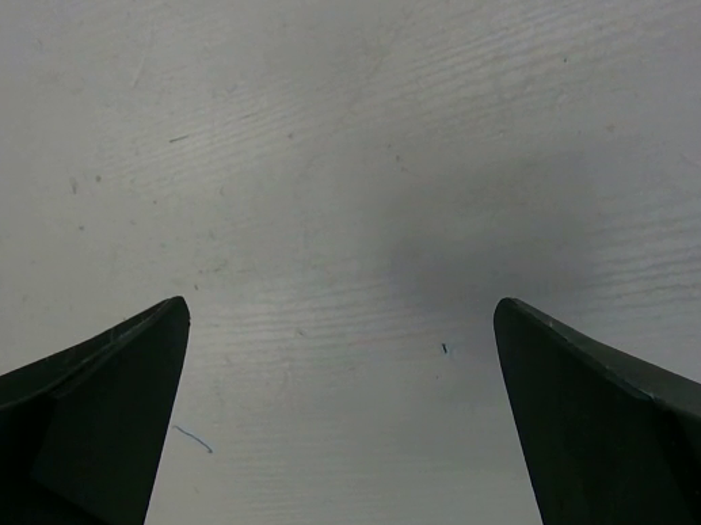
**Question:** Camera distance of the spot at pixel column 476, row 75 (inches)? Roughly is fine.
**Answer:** Its depth is about 7 in.

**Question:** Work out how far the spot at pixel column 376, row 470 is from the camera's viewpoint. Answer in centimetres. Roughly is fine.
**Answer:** The spot at pixel column 376, row 470 sits about 24 cm away.

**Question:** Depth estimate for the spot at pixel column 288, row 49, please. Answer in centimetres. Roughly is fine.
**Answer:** About 20 cm from the camera.

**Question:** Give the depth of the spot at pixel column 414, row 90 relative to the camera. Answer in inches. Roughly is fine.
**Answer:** Looks like 8 in.

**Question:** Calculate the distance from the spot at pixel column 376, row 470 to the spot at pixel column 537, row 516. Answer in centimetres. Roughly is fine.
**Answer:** My estimate is 7 cm.

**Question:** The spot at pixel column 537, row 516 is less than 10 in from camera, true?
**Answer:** yes

